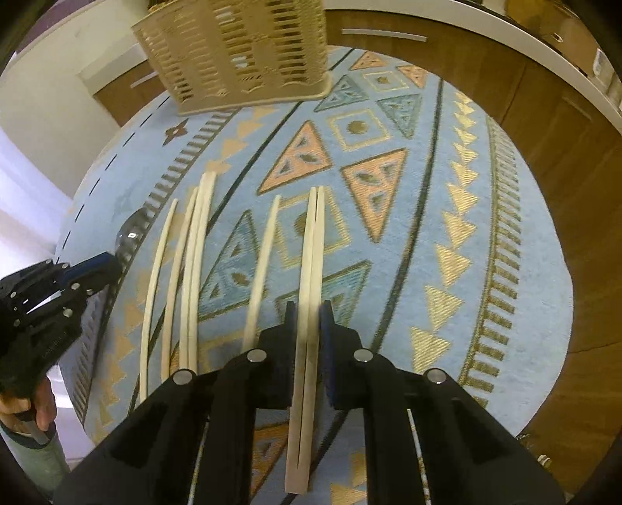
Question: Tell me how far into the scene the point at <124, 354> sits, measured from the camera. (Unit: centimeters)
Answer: Around 13.3cm.

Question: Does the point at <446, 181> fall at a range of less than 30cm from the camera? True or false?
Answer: True.

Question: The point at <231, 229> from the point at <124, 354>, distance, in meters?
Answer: Around 0.136m.

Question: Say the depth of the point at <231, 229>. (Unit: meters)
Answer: Around 0.159m.

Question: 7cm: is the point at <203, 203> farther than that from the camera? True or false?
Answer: True.

